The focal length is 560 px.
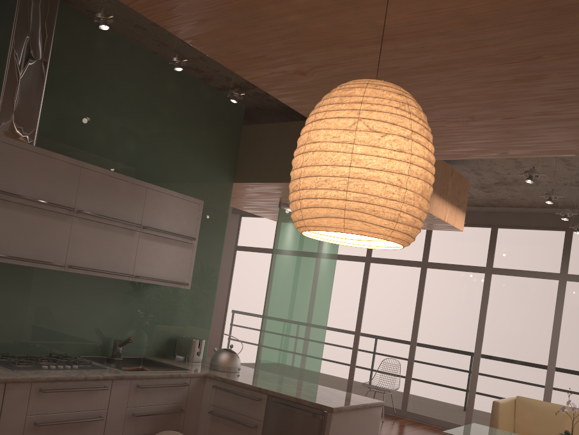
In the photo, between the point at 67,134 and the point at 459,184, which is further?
the point at 459,184

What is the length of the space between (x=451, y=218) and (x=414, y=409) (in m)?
3.86

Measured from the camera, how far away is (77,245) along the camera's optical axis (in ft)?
12.6

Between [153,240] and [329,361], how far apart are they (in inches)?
235

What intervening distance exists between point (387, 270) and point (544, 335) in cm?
262

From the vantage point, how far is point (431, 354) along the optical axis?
8.54 metres

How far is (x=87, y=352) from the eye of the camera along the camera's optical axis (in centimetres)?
433

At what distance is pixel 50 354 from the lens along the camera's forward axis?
3.97 meters

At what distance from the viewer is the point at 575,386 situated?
7.30 meters

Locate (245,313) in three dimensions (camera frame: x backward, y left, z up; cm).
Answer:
(-1089, 86, -186)

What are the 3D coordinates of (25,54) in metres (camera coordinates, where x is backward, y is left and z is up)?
(-3.65, 1.64, 1.01)

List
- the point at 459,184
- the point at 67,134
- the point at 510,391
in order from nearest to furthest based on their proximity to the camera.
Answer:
the point at 67,134 < the point at 459,184 < the point at 510,391

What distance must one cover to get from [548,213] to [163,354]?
584 centimetres

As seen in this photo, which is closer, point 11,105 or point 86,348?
point 11,105

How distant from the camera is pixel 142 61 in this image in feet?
15.5

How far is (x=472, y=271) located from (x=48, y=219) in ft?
21.3

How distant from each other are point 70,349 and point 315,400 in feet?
6.23

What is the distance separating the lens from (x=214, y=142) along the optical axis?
17.7ft

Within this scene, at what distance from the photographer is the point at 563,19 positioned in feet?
7.43

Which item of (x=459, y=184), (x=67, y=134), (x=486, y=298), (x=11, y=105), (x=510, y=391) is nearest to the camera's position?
(x=11, y=105)

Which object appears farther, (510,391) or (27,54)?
(510,391)

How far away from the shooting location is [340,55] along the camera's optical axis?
113 inches

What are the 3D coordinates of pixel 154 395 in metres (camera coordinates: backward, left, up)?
(-3.97, 0.97, -1.28)
